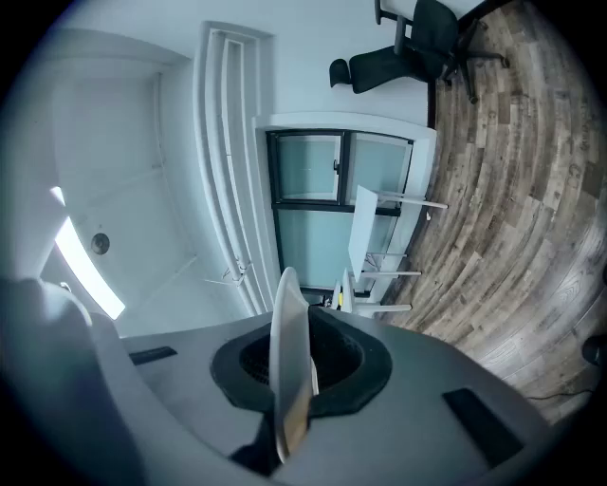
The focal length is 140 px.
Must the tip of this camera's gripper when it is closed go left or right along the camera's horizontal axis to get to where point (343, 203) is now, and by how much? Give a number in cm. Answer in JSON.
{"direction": "right", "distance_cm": 49.7}

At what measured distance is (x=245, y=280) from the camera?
1.769 m

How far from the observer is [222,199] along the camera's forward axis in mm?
1246

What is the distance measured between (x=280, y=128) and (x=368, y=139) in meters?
0.976

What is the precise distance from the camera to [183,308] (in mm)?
1757

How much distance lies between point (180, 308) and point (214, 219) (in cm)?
179.3

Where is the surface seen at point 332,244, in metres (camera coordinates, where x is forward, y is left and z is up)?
(2.113, -0.419, -0.073)

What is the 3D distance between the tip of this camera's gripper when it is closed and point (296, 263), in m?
2.340

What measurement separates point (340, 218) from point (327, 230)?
249mm

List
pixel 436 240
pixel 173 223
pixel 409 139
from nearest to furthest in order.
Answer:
pixel 436 240 < pixel 409 139 < pixel 173 223

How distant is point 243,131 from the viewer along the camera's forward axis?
1188 millimetres

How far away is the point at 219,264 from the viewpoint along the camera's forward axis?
7.029 feet

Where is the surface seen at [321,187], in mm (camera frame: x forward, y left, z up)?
(1715, -207, 646)

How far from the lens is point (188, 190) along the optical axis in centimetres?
151.7

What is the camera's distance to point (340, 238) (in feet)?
6.691

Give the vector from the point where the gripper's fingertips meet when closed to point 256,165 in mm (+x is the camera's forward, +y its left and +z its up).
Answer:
(1252, 490, 822)

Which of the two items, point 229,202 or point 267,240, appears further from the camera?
point 267,240

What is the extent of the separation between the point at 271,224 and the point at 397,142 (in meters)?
1.874

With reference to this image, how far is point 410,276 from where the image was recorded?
4.748 feet

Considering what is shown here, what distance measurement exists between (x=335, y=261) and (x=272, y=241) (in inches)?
40.86

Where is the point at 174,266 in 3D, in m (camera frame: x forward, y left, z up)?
(1.665, 1.914, -0.394)

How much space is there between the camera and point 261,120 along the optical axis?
1100mm

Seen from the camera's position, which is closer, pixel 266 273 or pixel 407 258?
pixel 407 258

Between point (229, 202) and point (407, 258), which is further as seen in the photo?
point (407, 258)

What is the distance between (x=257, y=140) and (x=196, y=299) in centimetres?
259.0

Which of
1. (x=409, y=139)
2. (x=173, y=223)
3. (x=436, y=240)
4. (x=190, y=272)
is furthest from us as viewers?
(x=190, y=272)

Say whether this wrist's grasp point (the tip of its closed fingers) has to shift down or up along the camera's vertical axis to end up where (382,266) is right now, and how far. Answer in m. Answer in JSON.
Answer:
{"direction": "down", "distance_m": 0.325}
